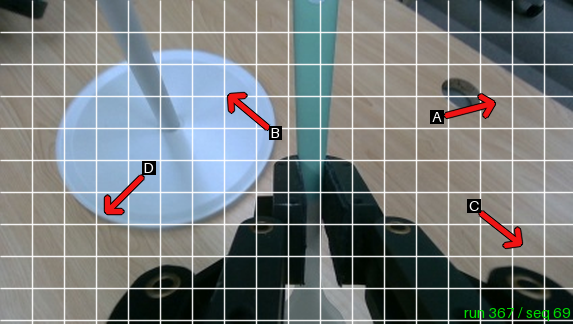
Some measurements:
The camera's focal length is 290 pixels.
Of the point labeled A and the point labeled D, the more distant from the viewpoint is the point labeled A.
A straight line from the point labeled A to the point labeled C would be 0.170 m long.
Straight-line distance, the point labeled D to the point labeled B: 0.160 m.
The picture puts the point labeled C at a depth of 0.275 m.
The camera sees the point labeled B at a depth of 0.314 m.
